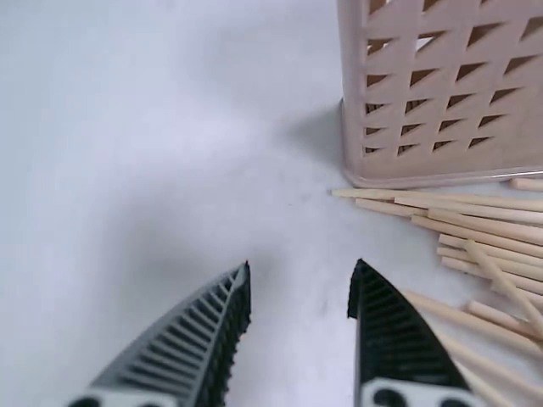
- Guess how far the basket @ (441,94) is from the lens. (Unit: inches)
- Approximately 5.4 inches
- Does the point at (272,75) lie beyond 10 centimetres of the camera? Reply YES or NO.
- YES
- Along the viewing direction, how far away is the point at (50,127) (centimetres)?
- Approximately 27.4 centimetres
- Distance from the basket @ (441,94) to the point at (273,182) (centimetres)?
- Approximately 10.3 centimetres
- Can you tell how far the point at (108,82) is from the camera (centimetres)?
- Approximately 28.3 centimetres
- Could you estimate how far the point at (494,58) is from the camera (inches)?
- Approximately 4.8 inches
